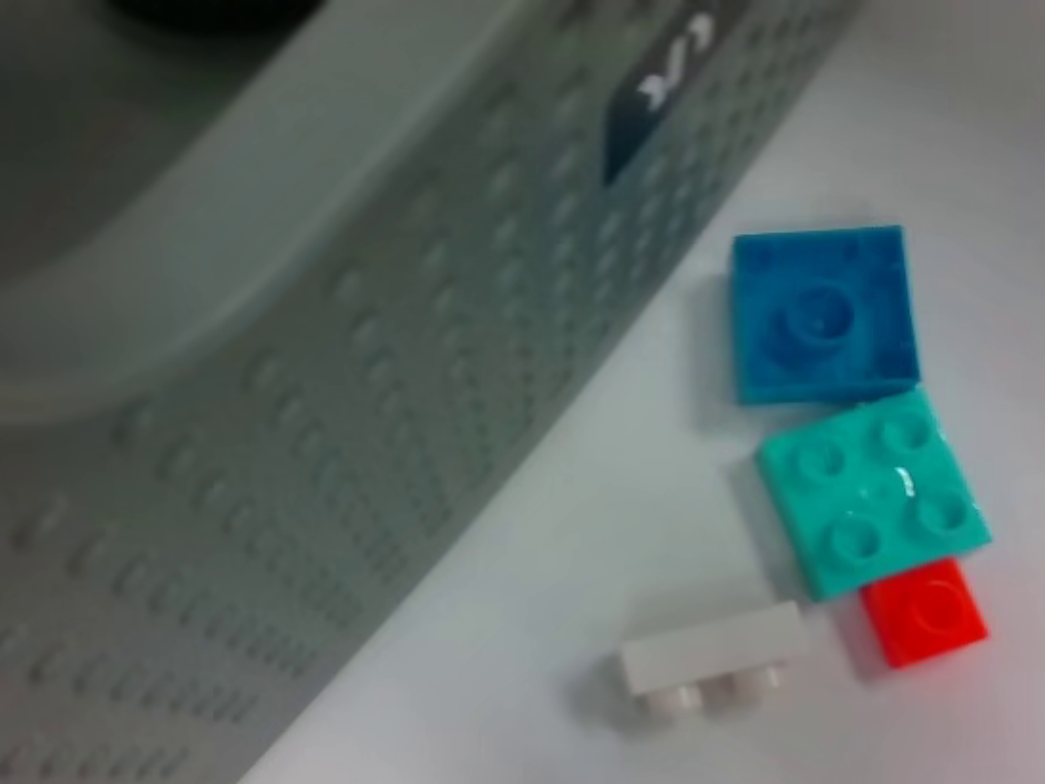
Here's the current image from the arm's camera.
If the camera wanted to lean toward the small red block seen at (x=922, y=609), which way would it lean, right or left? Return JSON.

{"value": "right"}

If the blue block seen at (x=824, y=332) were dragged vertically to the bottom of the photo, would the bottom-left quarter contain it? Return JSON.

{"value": "no"}

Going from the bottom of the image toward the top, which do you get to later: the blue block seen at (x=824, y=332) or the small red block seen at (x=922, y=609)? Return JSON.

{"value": "the blue block"}

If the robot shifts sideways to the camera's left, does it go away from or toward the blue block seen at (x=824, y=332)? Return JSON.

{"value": "away from"}

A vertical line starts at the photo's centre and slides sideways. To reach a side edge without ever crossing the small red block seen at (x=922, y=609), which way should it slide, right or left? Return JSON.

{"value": "left"}

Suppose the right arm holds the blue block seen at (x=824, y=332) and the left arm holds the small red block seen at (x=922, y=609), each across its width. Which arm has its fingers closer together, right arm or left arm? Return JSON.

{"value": "left arm"}

